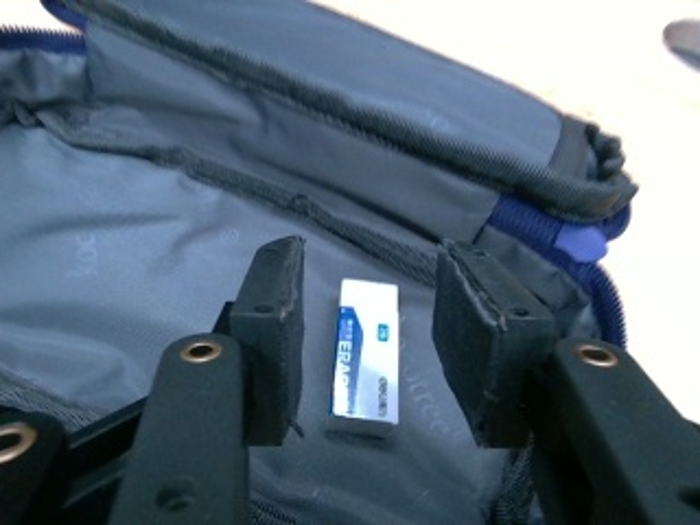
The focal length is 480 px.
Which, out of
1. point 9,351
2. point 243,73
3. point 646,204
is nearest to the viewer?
point 9,351

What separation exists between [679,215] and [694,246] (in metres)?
0.015

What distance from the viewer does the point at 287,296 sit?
0.257 feet

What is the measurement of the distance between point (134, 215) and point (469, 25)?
19.3 cm

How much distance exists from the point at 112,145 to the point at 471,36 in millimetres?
180

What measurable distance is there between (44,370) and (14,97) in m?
0.105

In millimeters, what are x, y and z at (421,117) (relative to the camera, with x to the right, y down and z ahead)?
(20, -42, 138)

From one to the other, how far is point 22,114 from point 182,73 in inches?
2.65

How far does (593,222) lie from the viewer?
5.24 inches

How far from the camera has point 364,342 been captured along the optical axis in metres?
0.136

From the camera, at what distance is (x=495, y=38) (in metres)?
0.243

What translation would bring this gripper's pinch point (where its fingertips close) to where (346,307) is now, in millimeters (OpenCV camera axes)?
(-6, 7, 30)

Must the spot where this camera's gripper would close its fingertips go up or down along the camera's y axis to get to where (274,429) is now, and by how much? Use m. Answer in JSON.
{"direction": "down", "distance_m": 0.020}

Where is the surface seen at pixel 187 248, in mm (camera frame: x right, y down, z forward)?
(-53, -5, 154)

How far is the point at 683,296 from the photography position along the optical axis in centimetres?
17.6

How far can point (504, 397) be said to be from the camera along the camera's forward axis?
3.04 inches

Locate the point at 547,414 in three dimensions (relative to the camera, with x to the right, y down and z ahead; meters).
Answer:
(0.028, 0.022, 0.069)

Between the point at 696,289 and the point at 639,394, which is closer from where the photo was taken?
the point at 639,394

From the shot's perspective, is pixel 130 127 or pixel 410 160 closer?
pixel 410 160

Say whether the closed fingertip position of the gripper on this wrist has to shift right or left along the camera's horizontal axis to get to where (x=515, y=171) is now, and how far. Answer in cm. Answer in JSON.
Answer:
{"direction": "right", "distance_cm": 3.9}

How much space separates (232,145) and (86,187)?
5.3 centimetres

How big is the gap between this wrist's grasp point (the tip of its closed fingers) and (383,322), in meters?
0.031

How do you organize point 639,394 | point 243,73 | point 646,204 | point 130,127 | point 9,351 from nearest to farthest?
point 639,394, point 9,351, point 243,73, point 130,127, point 646,204

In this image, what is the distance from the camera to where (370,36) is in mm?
195

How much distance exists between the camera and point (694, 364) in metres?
0.163

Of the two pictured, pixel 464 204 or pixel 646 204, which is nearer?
pixel 464 204

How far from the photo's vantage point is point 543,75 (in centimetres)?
23.2
